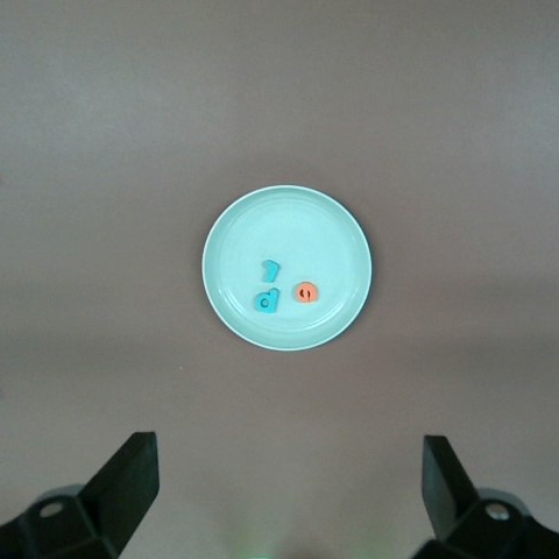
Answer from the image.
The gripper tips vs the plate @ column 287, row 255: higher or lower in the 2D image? Lower
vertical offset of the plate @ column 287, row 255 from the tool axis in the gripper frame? 4.6 cm up
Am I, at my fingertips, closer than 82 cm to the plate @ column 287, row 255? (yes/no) Yes
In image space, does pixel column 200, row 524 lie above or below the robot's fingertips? Below
